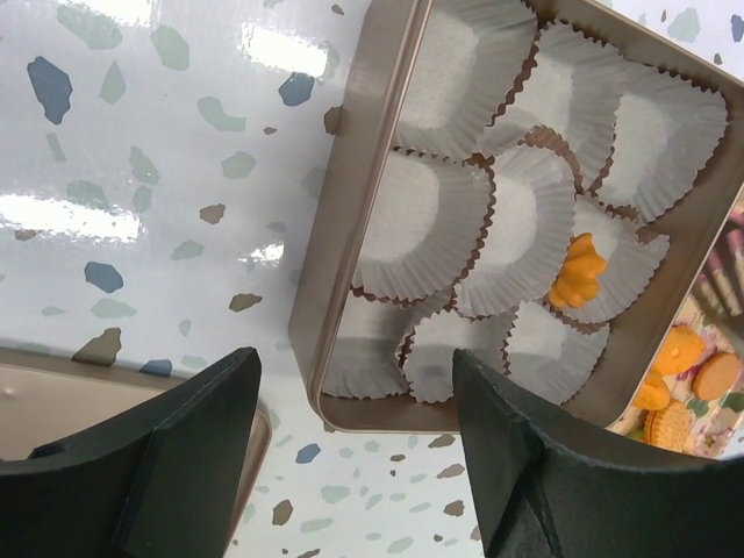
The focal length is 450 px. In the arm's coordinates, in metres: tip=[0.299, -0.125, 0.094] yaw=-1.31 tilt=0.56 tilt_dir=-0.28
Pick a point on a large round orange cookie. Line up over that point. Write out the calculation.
Large round orange cookie: pixel (716, 377)
Where the gripper would land: (333, 320)
Offset right in the picture ≈ 0.318 m
Offset up in the picture ≈ -0.119 m
Picture right, in the arm's axes = (cos(yaw), sin(yaw)) = (cos(-1.31), sin(-1.31)) = (0.258, -0.966)
Picture up, in the arm's axes = (-sin(yaw), cos(yaw)) = (0.966, 0.258)
Move = offset right · picture right + offset up · picture up = 0.318 · (0.258, -0.966) + (-0.119) · (0.966, 0.258) = (-0.033, -0.338) m
Goal = tip + move = (0.299, -0.125) + (-0.033, -0.338) = (0.266, -0.463) m
Distance to move = √((-0.033)² + (-0.338)²) = 0.340 m
Lined up before moving (within 0.02 m)? 0.340 ≥ 0.02, so no
